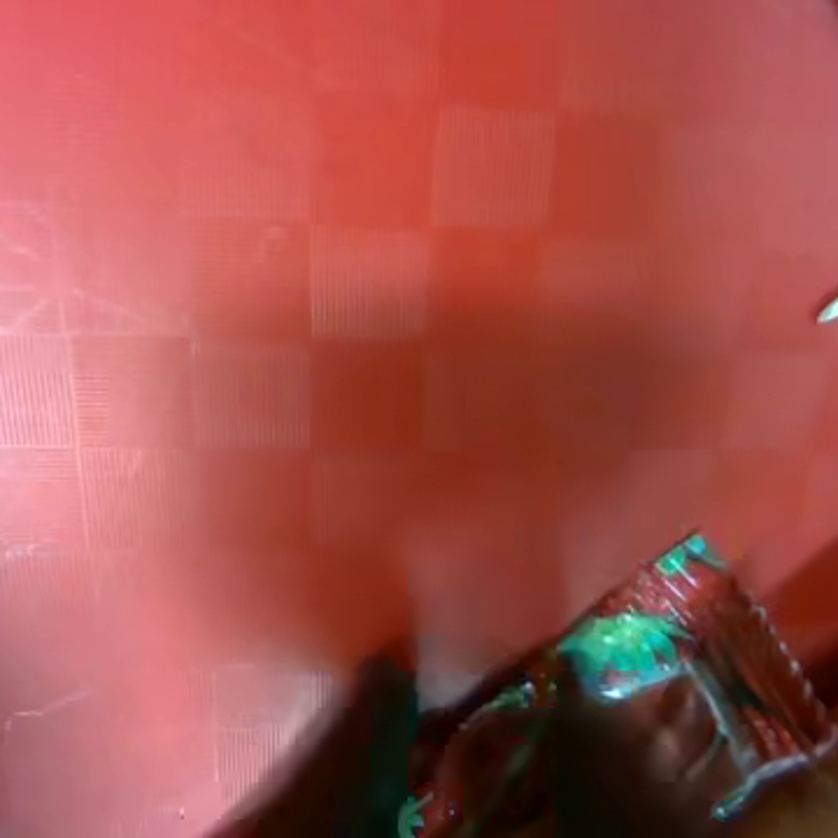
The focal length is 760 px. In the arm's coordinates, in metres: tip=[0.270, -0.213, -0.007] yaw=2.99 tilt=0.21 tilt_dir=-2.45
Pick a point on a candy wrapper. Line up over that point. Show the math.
Candy wrapper: at (680, 683)
Where the gripper would land: (471, 669)
Error right in the picture ≈ 0.024 m
Error up in the picture ≈ 0.004 m
Picture right, in the arm's axes = (cos(yaw), sin(yaw)) = (cos(2.99), sin(2.99)) = (-0.989, 0.151)
Picture up, in the arm's axes = (-sin(yaw), cos(yaw)) = (-0.151, -0.989)
Move = error right · picture right + error up · picture up = 0.024 · (-0.989, 0.151) + 0.004 · (-0.151, -0.989) = (-0.024, 0.000) m
Target = tip + move = (0.270, -0.213) + (-0.024, 0.000) = (0.246, -0.213) m
Distance to move = √((-0.024)² + 0.000²) = 0.024 m
Lined up already (within 0.02 m)? 0.024 ≥ 0.02, so no
